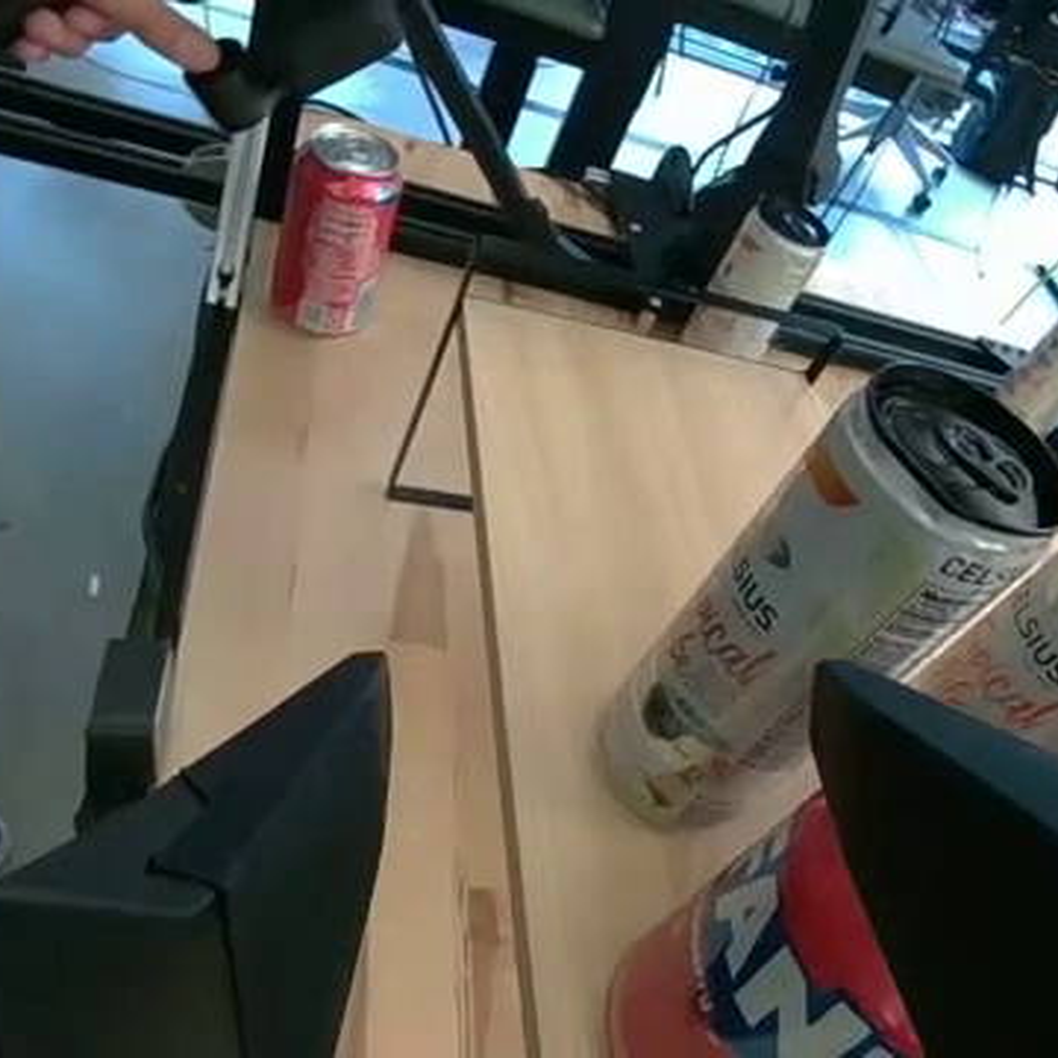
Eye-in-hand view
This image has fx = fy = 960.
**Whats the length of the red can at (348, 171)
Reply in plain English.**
Based on the photo, the length of the red can at (348, 171) is estimated at 12.7 centimetres.

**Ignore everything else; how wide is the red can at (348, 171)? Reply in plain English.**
Side to side, the width of the red can at (348, 171) is about 6.4 centimetres.

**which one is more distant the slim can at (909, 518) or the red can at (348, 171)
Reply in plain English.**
Between the slim can at (909, 518) and the red can at (348, 171), the one lying at greater depth is the red can.

